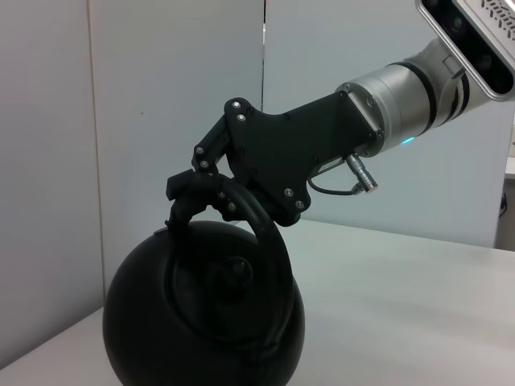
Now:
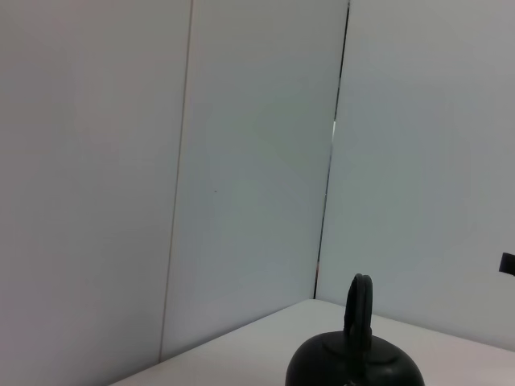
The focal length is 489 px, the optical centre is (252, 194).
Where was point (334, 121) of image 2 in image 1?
[264, 21]
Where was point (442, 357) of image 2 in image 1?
[389, 257]
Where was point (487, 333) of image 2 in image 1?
[427, 227]
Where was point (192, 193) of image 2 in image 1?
[115, 118]
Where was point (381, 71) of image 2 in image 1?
out of view
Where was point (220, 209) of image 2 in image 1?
[150, 133]
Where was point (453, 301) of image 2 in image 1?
[394, 201]
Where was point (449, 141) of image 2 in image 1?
[386, 35]
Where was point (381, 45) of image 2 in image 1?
out of view
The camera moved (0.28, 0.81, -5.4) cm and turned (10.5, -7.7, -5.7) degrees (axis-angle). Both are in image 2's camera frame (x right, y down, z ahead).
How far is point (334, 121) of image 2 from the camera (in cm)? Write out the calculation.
In image 1: (264, 21)
Lens distortion: small
Corrected for the turn = (264, 21) rotated by (-10.5, 7.7, 5.7) degrees = (341, 120)
Shift in x = 341 − 334 = 7 px, too small to triangulate
Depth by eye ≈ 96.2 cm
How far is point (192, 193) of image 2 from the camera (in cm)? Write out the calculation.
In image 1: (115, 118)
Lens distortion: small
Corrected for the turn = (115, 118) rotated by (-10.5, 7.7, 5.7) degrees = (189, 200)
Shift in y = 200 − 193 = 7 px, too small to triangulate
Depth by eye ≈ 63.7 cm
